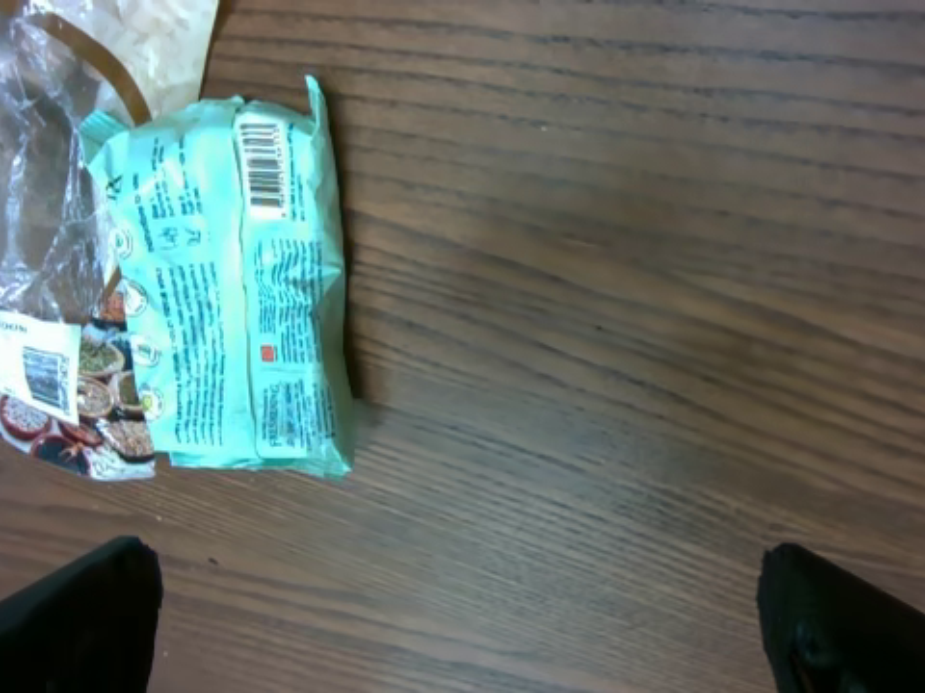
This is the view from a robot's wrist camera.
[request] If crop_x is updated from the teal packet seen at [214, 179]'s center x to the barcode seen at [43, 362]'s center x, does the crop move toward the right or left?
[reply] left
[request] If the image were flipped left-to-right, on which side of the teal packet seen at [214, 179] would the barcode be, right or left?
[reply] right
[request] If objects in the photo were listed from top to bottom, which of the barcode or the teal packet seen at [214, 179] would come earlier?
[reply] the teal packet
